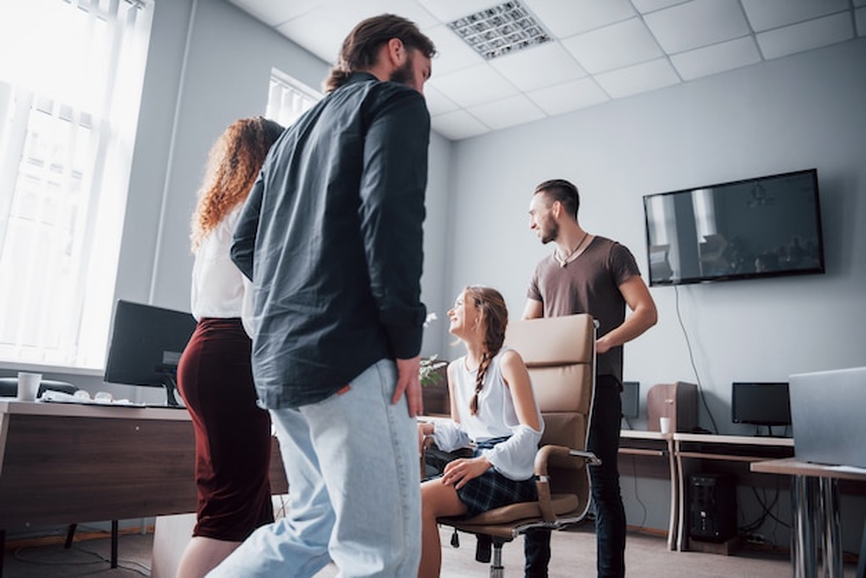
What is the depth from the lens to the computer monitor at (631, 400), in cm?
439.1
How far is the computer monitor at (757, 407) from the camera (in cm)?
386.5
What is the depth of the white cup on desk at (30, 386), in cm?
167.2
